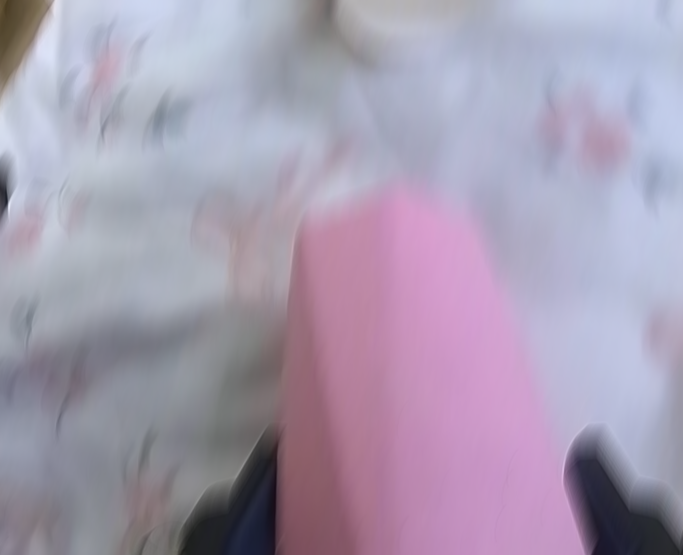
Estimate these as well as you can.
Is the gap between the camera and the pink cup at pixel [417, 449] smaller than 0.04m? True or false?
false
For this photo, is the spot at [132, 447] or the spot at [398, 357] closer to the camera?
the spot at [398, 357]
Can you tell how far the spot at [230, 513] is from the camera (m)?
0.088m
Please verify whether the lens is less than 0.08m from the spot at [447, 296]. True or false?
false
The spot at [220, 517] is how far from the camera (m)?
0.087m
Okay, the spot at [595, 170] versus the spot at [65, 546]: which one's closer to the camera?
the spot at [595, 170]
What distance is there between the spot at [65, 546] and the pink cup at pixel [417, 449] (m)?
0.192m
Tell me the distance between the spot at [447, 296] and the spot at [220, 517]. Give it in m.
0.061m
